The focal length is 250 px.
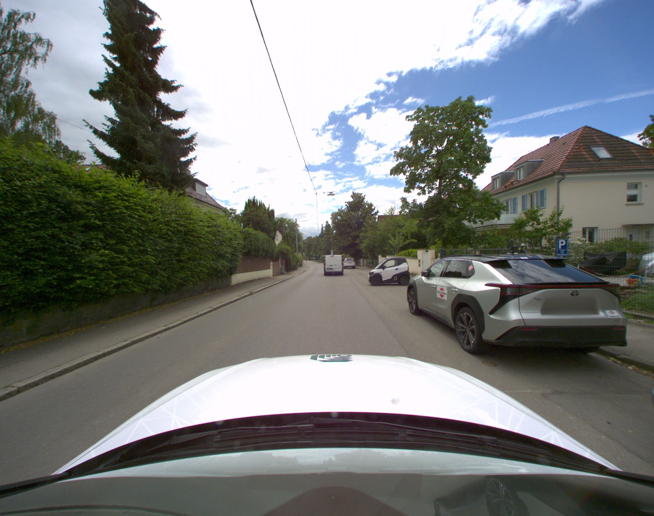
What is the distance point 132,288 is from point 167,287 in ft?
5.12

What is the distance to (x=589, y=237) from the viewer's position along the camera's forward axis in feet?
56.9

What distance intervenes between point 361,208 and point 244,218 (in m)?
34.3

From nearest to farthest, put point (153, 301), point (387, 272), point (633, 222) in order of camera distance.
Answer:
point (153, 301), point (387, 272), point (633, 222)

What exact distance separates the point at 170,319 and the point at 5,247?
3.41 m

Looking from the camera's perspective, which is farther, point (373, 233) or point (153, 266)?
point (373, 233)

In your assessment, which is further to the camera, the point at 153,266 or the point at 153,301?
the point at 153,301

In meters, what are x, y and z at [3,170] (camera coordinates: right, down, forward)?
(-5.04, -1.35, 3.95)

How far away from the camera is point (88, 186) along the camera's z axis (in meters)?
5.62

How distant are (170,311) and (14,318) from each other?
10.9ft

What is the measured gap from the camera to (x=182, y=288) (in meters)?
9.65

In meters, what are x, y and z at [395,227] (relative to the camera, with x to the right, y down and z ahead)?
(9.19, -4.06, 33.86)

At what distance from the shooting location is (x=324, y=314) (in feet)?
23.3

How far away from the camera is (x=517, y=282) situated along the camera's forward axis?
3.51 m

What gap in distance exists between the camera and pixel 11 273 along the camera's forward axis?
14.0ft

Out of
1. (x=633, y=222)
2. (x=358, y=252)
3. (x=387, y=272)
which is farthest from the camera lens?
(x=358, y=252)

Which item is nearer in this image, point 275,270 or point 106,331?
point 106,331

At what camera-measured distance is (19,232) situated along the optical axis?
4.24 meters

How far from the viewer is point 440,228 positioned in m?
16.8

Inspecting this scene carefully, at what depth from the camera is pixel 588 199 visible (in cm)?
1712

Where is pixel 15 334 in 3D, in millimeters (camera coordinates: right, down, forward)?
(-5615, 1368, 4573)

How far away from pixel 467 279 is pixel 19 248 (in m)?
7.59

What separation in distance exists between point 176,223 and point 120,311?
296 centimetres
